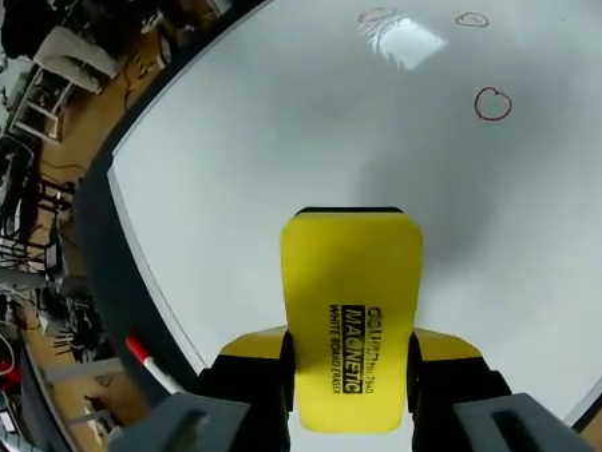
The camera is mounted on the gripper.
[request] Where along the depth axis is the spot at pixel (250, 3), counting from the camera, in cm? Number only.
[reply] 30.7
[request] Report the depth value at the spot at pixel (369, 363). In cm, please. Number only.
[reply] 9.3
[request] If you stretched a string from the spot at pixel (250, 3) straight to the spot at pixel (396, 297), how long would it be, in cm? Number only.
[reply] 41.8
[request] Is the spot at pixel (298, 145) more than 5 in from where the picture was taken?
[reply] yes
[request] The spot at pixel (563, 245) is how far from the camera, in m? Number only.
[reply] 0.145
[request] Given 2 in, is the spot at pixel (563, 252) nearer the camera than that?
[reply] no
